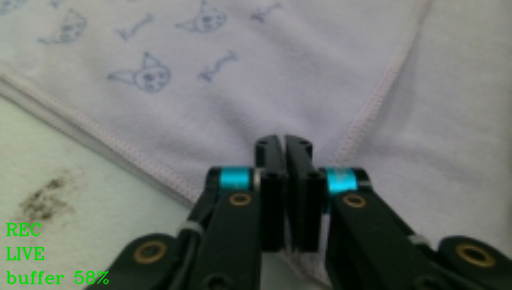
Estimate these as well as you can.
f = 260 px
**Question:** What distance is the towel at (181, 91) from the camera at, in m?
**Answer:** Around 0.135 m

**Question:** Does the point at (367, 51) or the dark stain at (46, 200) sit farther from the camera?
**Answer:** The point at (367, 51)

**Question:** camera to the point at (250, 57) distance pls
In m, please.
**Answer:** Around 0.160 m

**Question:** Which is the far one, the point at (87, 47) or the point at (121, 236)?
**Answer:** The point at (87, 47)

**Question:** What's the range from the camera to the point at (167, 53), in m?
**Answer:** Around 0.154 m

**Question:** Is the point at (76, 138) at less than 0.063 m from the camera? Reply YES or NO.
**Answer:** NO

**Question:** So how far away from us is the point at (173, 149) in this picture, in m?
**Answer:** Around 0.108 m

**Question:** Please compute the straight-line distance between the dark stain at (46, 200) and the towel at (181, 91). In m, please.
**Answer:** Around 0.077 m

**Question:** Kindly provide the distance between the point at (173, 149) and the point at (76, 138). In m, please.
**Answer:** Around 0.056 m

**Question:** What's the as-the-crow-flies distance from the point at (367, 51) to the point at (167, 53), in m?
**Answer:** Around 0.125 m

